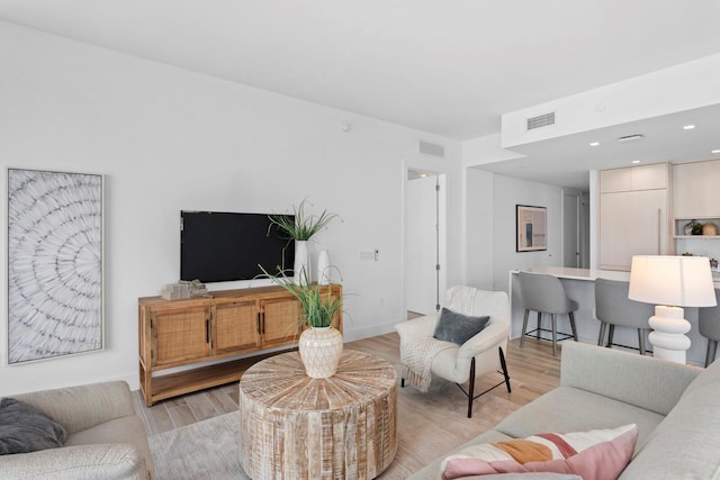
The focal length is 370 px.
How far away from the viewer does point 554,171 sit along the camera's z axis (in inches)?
228

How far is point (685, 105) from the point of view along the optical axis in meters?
3.07

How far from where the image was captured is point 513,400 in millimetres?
2922

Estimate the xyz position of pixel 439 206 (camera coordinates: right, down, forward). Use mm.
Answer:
(1179, -502, 5508)

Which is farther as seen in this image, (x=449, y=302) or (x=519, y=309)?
(x=519, y=309)

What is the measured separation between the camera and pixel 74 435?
1.60 meters

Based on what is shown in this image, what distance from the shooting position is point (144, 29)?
8.84 ft

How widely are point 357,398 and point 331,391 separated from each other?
16cm

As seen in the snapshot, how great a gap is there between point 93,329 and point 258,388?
178 centimetres

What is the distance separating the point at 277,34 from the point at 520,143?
9.40 ft

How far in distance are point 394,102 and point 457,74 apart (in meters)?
0.88

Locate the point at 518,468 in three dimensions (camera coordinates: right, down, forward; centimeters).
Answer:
(38, 55, 90)

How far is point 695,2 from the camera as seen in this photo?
2.33m

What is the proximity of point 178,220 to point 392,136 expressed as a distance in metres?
2.81

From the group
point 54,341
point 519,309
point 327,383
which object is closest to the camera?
point 327,383

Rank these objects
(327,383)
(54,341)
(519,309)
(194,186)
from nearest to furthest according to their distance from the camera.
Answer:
(327,383) → (54,341) → (194,186) → (519,309)

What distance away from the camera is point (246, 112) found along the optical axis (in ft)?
12.0

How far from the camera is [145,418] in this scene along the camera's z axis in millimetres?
2639

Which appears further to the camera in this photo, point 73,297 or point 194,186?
point 194,186

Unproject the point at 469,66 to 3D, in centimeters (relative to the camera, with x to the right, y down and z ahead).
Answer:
(95, -151, 322)

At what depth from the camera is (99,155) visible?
2.94m

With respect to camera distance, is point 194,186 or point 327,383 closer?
point 327,383

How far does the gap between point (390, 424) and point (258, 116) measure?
10.1 ft
